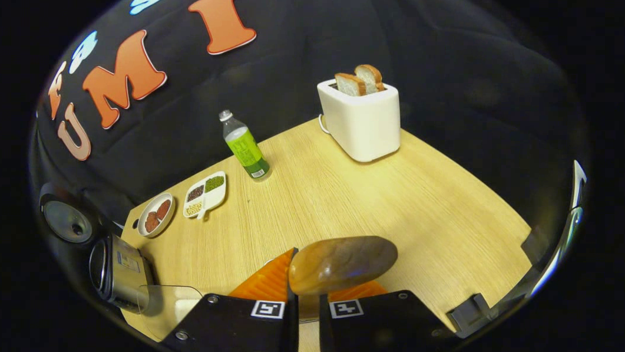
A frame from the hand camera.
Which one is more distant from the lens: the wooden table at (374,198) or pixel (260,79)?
pixel (260,79)

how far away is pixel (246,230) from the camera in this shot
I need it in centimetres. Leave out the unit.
36.3

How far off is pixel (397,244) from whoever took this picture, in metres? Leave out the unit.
0.255

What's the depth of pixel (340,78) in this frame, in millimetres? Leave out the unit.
355

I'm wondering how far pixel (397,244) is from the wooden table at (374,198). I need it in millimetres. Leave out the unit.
113

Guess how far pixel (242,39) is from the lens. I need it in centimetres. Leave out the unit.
40.7

